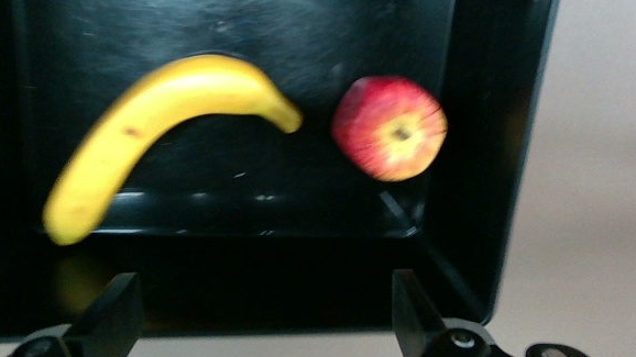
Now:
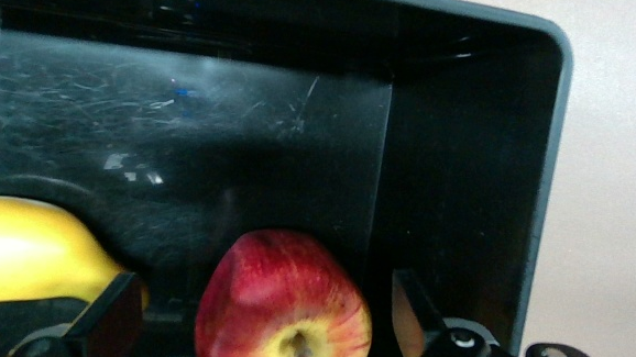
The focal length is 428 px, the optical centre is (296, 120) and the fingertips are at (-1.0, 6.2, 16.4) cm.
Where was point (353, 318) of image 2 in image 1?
[435, 114]
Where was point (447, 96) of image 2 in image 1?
out of view
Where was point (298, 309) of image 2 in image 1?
[401, 108]
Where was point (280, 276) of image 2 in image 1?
[391, 89]
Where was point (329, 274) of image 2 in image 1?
[419, 90]
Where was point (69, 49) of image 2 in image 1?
out of view
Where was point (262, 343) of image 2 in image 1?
[381, 126]
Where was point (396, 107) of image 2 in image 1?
out of view
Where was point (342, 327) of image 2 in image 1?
[428, 119]
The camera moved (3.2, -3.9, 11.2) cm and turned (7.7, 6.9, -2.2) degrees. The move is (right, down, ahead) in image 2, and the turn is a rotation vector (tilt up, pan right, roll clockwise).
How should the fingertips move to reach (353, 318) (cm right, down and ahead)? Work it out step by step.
Match in image 1: (435, 114)
Lens distortion: small
With the camera's turn undone = (435, 114) rotated by (-7.7, -6.9, 2.2) degrees = (380, 175)
Disparity in y = 175 - 318 = -143 px
Pixels from centre = 175 - 120 = 55 px
Depth = (focal length * move down - pixels from centre * move ahead) / disparity = (428 * (-3.9) - 55 * 11.2) / (-143) = (-1669.2 - 616) / (-143) = -2285.2 / (-143) = 16.0 cm
Right of the camera = (x - centre x) * depth / focal length = (353 - 296) * 16.0 / 428 = 2.1 cm
Down from the camera = (y - centre y) * depth / focal length = (318 - 120) * 16.0 / 428 = 7.4 cm
From the fingertips = (right, down, depth) - fingertips = (2.1, 7.4, 16.0) - (-1.0, 6.2, 16.4) = (3.1, 1.2, -0.4) cm
Between the fingers? maybe
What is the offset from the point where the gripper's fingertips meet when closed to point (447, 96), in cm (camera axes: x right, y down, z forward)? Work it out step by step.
Match in image 1: out of view, so can't triangulate
Depth ~ 17.6 cm
Right of the camera = (x - centre x) * depth / focal length = (447 - 296) * 17.6 / 428 = 6.2 cm
Down from the camera = (y - centre y) * depth / focal length = (96 - 120) * 17.6 / 428 = -1.0 cm
From the fingertips = (right, down, depth) - fingertips = (6.2, -1.0, 17.6) - (-1.0, 6.2, 16.4) = (7.2, -7.2, 1.2) cm
Between the fingers? no
